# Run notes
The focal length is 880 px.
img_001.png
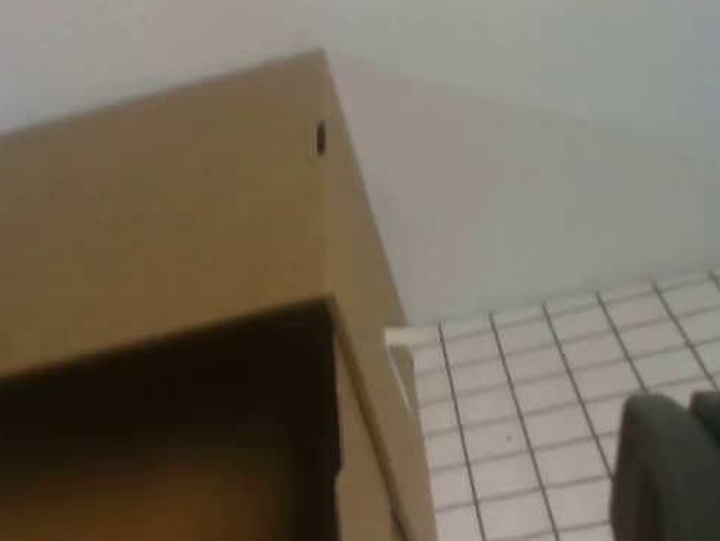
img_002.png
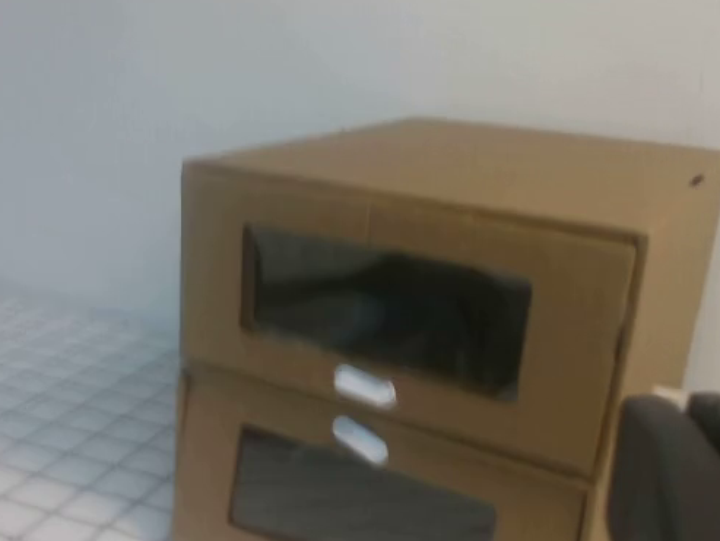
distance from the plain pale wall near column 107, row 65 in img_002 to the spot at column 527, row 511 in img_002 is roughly 75.1 cm
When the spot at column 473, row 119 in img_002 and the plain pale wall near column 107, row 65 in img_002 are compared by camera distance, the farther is the plain pale wall near column 107, row 65 in img_002.
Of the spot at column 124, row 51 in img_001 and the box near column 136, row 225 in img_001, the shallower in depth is the box near column 136, row 225 in img_001.
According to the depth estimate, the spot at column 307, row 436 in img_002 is 55.0 cm from the camera.
